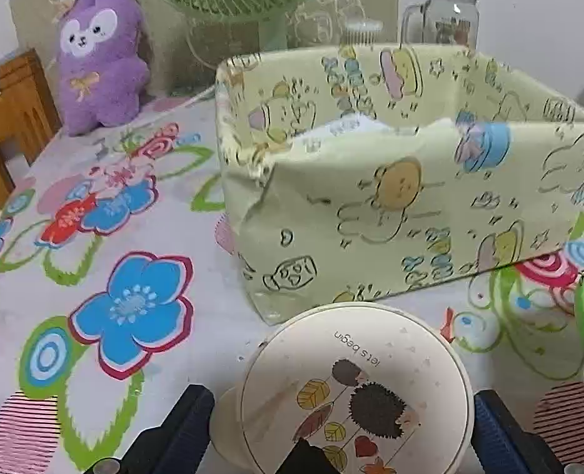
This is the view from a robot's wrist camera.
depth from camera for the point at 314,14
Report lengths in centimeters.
51.9 centimeters
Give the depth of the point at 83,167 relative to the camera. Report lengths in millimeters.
383 millimeters
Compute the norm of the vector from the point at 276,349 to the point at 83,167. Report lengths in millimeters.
368 millimeters
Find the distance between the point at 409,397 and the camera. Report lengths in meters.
0.104 meters
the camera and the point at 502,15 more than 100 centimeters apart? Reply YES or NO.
NO
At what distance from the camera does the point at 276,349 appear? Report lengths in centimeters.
12.2 centimeters
